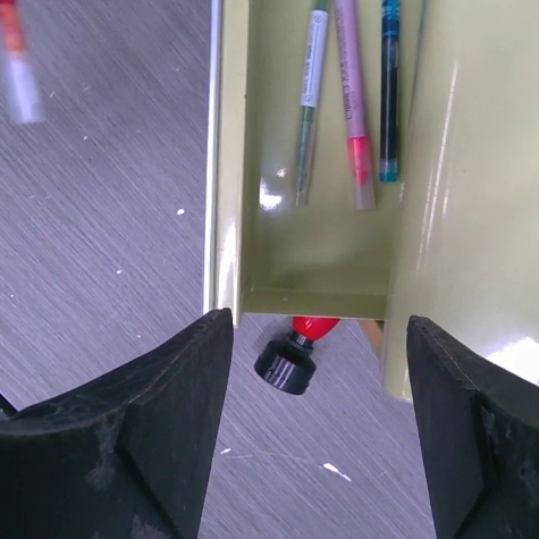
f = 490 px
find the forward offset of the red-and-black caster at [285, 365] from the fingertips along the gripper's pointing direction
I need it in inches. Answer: 3.1 inches or so.
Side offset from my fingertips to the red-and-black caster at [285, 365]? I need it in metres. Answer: 0.025 metres left to line up with the red-and-black caster at [285, 365].
